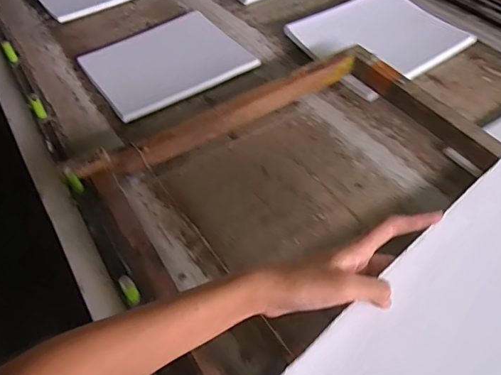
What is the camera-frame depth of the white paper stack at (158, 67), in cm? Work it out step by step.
Opposite edges: (77, 59), (260, 62)
True size across the view ≈ 34.7 cm
Size in the image = √((260 − 77)² + (62 − 59)²) = 183 px
Focal length ≈ 440 px
Depth = focal length × true size / size in the image = 440 × 34.7 / 183 = 83.4 cm
